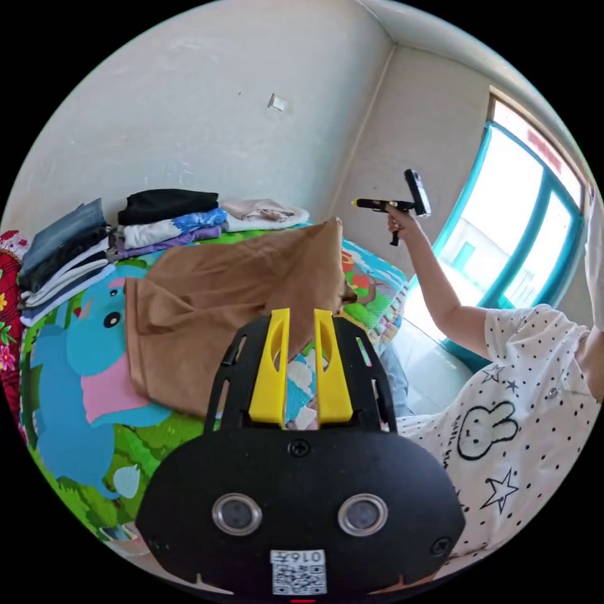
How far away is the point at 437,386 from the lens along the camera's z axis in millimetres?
1310

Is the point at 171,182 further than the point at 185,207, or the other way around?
the point at 171,182

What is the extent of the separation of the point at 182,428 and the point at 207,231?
0.666m

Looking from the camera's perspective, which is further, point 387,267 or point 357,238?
point 357,238

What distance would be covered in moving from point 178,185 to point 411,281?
2131mm

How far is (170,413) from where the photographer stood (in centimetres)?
21.0

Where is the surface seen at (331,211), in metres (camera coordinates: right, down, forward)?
(0.326, -1.093, 1.851)

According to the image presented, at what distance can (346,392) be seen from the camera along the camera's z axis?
0.222 ft

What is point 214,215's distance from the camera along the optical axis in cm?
57.8

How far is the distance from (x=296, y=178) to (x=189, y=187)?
84.9 cm

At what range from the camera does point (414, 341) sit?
5.606 feet

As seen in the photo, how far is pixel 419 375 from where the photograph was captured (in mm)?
1380

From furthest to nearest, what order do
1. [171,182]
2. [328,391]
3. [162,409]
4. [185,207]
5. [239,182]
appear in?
1. [239,182]
2. [171,182]
3. [185,207]
4. [162,409]
5. [328,391]

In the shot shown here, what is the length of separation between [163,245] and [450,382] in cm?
243.0

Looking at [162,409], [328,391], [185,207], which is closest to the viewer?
[328,391]

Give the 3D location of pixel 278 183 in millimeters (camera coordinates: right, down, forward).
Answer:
(-188, -923, 1130)

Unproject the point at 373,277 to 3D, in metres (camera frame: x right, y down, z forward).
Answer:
(0.300, -0.128, 0.721)

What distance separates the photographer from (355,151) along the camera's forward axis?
1.378 metres

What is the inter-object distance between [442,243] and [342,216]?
3.671 feet

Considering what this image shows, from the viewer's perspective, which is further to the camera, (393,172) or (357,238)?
(357,238)

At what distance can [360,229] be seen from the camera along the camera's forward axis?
1755 mm

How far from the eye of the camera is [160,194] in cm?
52.1

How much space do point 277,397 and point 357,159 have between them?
2150mm
